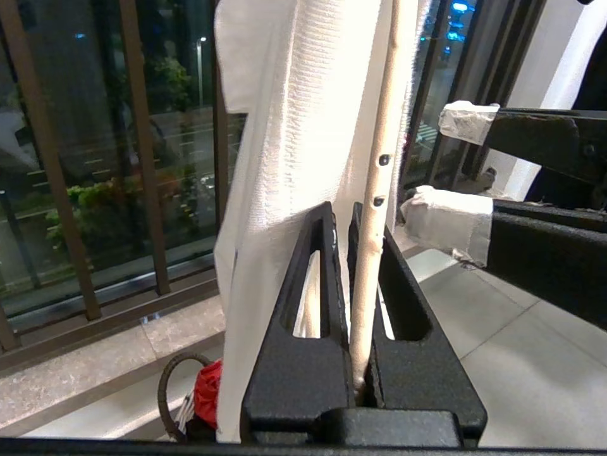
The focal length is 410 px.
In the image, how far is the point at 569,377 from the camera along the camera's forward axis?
1.138 meters

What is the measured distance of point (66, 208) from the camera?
64.7 cm

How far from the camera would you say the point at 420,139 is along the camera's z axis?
107.1cm

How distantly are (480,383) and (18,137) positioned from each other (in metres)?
1.163

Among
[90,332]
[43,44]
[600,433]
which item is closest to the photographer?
[43,44]

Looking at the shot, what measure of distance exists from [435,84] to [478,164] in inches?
16.11

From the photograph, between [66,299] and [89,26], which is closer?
[89,26]

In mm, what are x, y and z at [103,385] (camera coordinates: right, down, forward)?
(-348, 273, 708)

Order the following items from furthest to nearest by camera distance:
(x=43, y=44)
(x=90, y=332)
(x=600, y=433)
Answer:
1. (x=600, y=433)
2. (x=90, y=332)
3. (x=43, y=44)

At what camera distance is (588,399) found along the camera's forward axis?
3.562ft

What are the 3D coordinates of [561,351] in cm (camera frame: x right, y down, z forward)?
(77.6, 37.0, 121.3)

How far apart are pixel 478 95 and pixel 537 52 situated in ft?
0.623

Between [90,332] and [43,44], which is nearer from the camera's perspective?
[43,44]

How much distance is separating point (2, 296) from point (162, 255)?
0.866ft

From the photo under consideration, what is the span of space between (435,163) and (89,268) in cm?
90.1

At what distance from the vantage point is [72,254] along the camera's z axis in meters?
0.673

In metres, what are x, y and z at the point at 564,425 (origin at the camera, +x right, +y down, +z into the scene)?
(0.660, 0.498, 1.017)

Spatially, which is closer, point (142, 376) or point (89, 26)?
point (89, 26)

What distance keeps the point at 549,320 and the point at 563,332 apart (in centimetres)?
5.1

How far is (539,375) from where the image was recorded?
1132 millimetres

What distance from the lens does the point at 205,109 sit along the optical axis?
730 millimetres

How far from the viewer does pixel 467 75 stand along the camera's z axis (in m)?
1.038

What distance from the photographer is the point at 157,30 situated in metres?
0.637
